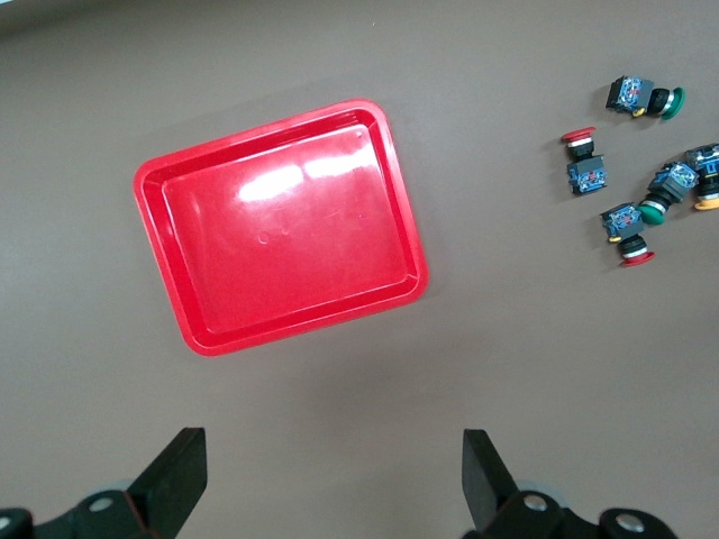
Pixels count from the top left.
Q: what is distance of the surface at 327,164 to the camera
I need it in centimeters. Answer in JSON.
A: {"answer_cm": 56.6}
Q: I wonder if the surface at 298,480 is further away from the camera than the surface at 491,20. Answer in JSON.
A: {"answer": true}
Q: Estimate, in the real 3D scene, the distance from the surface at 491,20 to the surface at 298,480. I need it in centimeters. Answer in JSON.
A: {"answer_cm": 67.0}
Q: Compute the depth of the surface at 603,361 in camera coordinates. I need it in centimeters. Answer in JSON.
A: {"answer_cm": 59.7}
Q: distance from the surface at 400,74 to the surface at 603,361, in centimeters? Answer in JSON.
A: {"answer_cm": 47.2}
